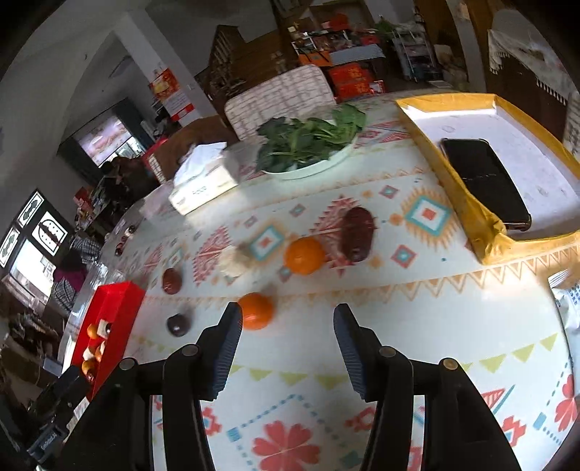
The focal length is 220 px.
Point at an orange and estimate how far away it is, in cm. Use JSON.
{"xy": [305, 255], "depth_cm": 18.8}
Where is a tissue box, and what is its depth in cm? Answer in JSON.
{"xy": [218, 177], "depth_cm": 38.1}
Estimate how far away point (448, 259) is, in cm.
15.2
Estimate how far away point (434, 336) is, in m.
0.125
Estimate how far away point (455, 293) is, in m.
0.134
